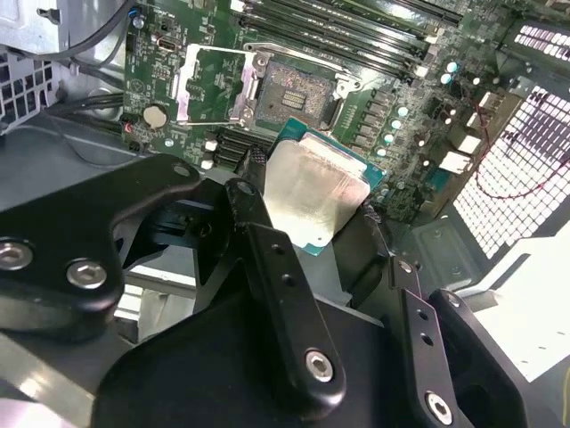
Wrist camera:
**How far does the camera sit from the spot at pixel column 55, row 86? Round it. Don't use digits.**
Thirty-one centimetres.

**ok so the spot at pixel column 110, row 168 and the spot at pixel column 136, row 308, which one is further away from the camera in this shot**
The spot at pixel column 136, row 308.

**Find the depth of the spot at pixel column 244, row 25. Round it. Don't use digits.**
Twenty-seven centimetres.

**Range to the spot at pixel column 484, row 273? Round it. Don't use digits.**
Twenty-five centimetres.

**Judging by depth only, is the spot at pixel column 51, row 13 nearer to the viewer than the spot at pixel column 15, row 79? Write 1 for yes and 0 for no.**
1

